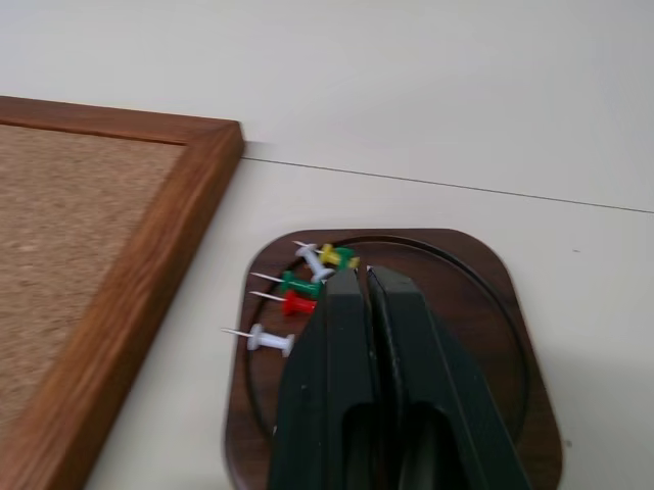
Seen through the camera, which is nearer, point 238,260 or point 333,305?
point 333,305

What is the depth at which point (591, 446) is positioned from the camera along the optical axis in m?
0.114

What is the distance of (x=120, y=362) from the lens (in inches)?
4.70

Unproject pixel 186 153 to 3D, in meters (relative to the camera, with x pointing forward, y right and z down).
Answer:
(0.174, -0.059, -0.039)

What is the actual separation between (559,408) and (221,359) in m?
0.106

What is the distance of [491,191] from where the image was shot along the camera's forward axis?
180 mm

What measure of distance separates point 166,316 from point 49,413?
0.141ft

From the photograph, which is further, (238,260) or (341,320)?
(238,260)

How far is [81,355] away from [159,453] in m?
0.037

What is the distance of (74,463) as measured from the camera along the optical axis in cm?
10.6

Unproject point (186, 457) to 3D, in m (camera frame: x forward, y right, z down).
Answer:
(0.114, -0.039, 0.061)

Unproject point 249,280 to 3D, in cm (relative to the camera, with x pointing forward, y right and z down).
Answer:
(13.8, -2.5, 1.2)

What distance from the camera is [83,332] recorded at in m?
0.125

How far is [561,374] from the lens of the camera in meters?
0.127

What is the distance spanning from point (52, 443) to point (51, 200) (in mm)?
98

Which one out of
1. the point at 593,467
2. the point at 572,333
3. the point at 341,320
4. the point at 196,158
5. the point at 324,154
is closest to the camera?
the point at 341,320

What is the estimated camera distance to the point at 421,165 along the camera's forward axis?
18.9cm

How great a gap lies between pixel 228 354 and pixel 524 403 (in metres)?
0.091

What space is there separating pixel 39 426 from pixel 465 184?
0.580ft

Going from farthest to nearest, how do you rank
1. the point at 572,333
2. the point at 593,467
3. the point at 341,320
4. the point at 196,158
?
the point at 196,158 → the point at 572,333 → the point at 593,467 → the point at 341,320

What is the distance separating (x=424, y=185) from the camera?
0.182 metres

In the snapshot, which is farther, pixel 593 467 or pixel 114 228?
pixel 114 228

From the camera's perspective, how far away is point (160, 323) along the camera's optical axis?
138 millimetres
